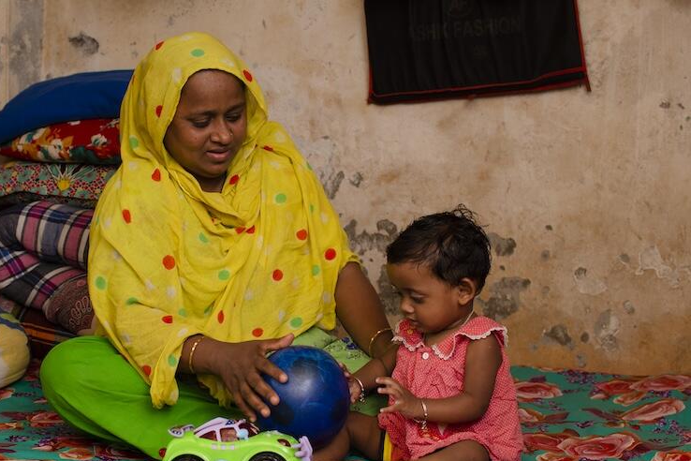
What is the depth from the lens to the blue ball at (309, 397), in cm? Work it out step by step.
Opposite edges: (315, 347), (315, 449)
Actual size across the line of sight ≈ 26.2 cm
Apparent size = 449 - 347 = 102 px
Focal length ≈ 1060 px
Distance = focal length * actual size / apparent size = 1060 * 26.2 / 102 = 272.3 cm
